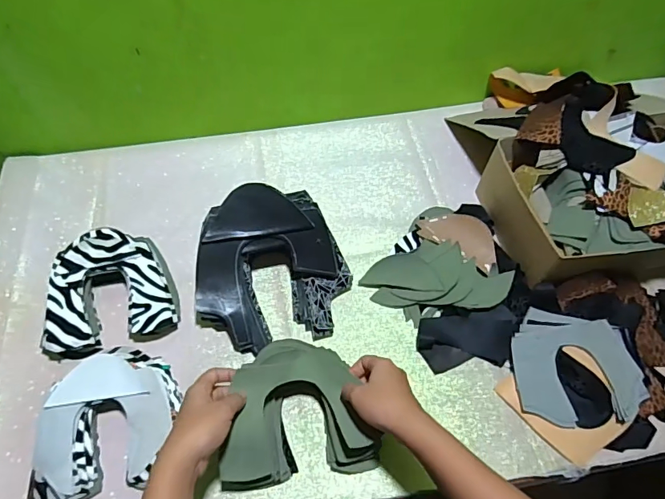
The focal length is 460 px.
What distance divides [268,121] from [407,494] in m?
0.596

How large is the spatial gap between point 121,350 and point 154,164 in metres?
0.327

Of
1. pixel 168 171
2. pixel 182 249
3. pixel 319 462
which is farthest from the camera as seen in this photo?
pixel 168 171

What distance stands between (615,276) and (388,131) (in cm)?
41.4

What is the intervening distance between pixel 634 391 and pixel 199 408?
1.667 feet

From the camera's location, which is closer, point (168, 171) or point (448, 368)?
point (448, 368)

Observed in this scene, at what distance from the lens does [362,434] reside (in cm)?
49.3

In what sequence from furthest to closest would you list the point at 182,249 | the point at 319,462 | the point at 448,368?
1. the point at 182,249
2. the point at 448,368
3. the point at 319,462

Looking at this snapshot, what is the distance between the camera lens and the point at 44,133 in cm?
73.5

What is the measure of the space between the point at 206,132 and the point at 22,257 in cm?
33.9

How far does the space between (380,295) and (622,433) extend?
32.9cm

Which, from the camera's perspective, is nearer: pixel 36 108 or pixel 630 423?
pixel 630 423

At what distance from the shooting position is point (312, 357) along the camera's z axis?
0.551 m

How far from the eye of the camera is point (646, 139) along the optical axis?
0.665 meters

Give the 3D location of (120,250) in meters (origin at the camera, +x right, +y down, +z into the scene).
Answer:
(-0.280, 0.001, 0.605)

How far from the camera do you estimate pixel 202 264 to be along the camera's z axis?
58.7cm

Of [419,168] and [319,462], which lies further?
[419,168]

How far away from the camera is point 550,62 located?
780 mm

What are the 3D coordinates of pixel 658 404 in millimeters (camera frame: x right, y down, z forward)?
(401, 191, 567)

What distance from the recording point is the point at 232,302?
1.946ft

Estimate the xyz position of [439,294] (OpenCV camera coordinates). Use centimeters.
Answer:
(14.3, 6.1, 61.8)

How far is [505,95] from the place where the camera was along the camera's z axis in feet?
2.625

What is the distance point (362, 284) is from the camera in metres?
0.647
